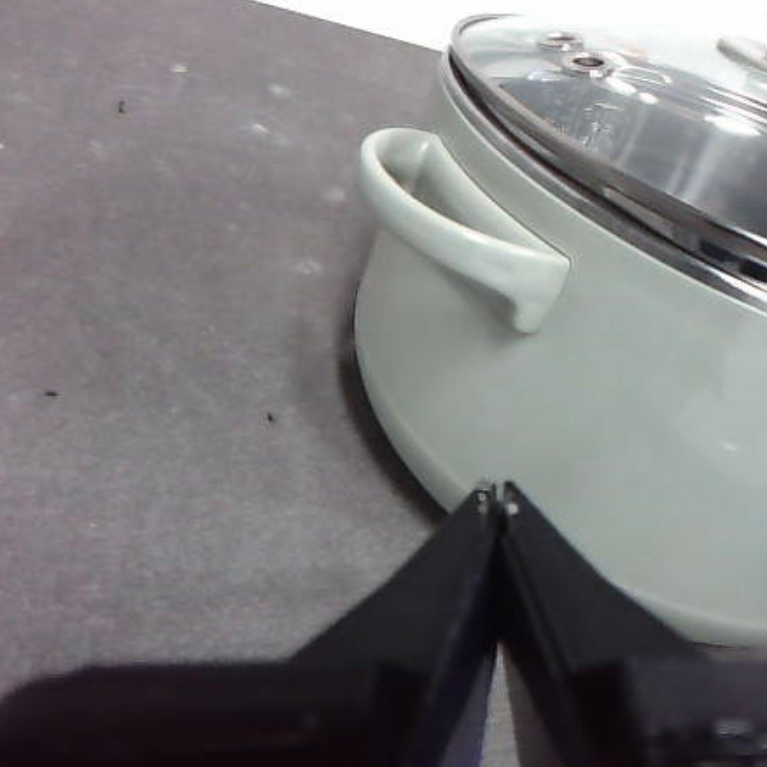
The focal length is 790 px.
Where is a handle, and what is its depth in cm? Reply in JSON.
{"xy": [501, 258], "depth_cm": 19.5}
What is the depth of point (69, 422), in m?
0.265
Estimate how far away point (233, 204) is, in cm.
41.0
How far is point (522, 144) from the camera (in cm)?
21.4
